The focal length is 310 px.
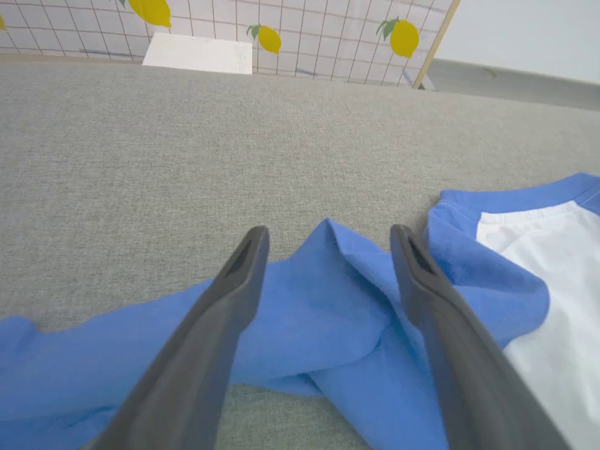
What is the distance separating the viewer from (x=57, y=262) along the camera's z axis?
171 mm

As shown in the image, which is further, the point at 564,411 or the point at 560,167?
the point at 560,167

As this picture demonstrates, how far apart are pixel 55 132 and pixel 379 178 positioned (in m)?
0.240

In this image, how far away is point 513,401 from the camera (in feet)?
0.193

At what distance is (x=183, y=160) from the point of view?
0.221 metres

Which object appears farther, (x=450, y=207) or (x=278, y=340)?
(x=450, y=207)

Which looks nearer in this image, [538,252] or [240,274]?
[240,274]

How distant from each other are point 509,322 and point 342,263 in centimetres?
9.4

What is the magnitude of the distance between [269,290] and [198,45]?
72.2 centimetres

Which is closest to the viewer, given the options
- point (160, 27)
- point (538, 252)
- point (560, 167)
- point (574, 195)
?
point (538, 252)

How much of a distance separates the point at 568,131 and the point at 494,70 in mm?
949

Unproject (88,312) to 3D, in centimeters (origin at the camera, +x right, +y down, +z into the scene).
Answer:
(-10.7, 4.4, 16.0)

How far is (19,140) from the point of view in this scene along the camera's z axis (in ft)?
0.706

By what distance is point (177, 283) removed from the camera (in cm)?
17.2

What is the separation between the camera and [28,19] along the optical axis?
0.640 m

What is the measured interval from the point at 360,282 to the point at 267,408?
0.076m

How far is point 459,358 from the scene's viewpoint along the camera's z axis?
0.230ft

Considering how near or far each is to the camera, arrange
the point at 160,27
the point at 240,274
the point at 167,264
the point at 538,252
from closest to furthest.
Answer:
the point at 240,274 → the point at 167,264 → the point at 538,252 → the point at 160,27

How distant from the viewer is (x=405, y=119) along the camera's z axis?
0.948ft

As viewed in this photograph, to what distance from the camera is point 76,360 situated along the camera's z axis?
5.08 inches

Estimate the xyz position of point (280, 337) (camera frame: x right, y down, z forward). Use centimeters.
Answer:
(-0.9, 5.2, 14.5)

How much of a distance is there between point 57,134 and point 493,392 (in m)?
0.285

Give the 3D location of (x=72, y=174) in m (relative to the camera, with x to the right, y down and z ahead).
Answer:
(-0.149, -0.033, 0.204)
